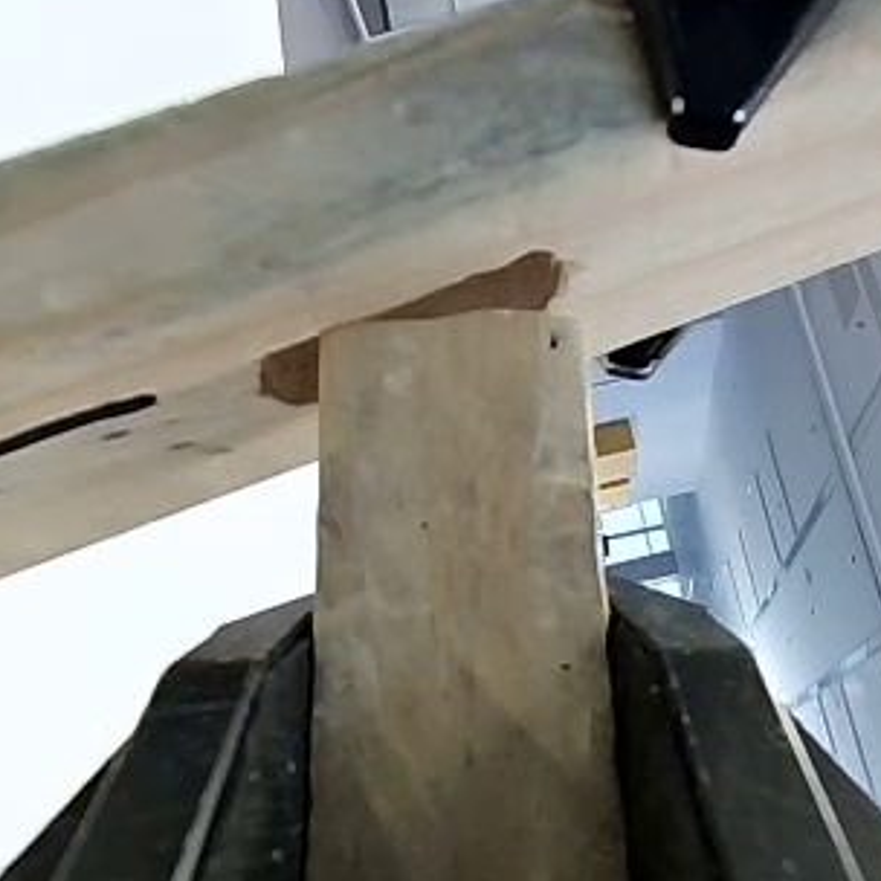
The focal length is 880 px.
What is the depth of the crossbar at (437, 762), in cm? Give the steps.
Actual size ≈ 2.7 cm
Edges: (311, 762), (612, 762)
Size in the image = 612 - 311 = 301 px
Depth = focal length × actual size / size in the image = 880 × 2.7 / 301 = 7.9 cm
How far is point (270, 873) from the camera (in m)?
0.068
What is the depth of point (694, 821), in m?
0.058
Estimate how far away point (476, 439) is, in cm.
9.0
